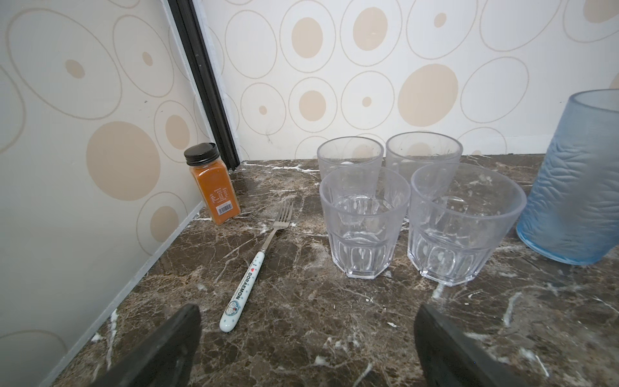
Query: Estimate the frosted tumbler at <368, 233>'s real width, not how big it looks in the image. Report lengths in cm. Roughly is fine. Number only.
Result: 7
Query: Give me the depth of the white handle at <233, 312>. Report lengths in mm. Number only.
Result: 206
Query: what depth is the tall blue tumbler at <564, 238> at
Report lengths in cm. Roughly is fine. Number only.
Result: 21
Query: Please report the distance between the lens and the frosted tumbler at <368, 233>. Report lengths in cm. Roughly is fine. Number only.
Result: 19
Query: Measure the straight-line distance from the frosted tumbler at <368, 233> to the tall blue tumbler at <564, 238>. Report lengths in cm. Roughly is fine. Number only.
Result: 20
